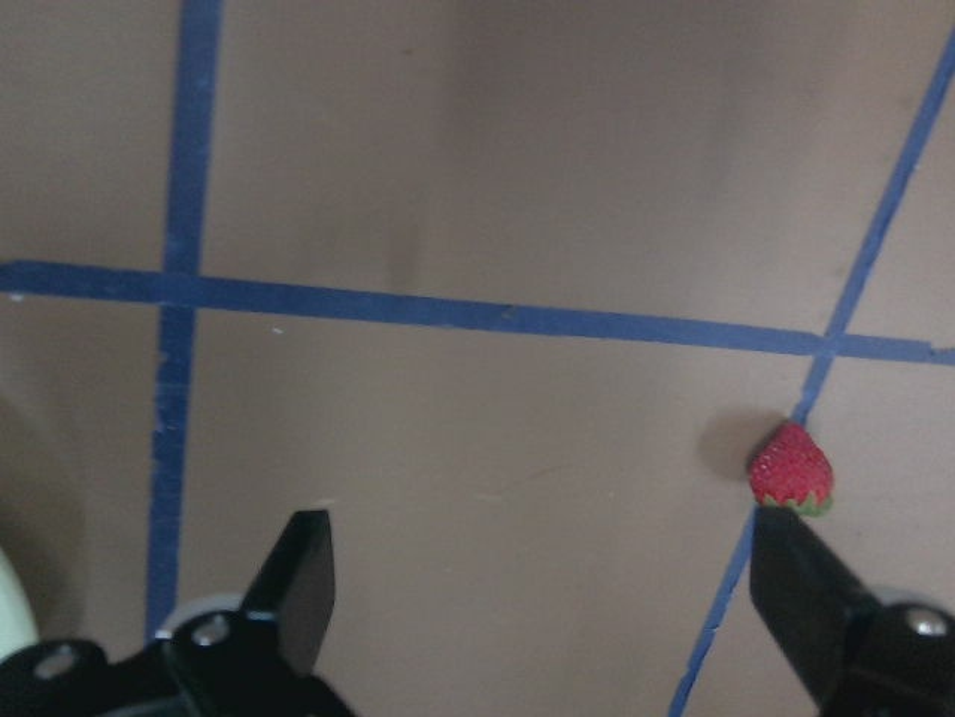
<question>Tell me the along-axis distance from the gripper's tips to the strawberry.</question>
<answer>Approx. 11 cm.</answer>
<question>Do you need to move left to be aligned with the strawberry?</question>
<answer>No.</answer>
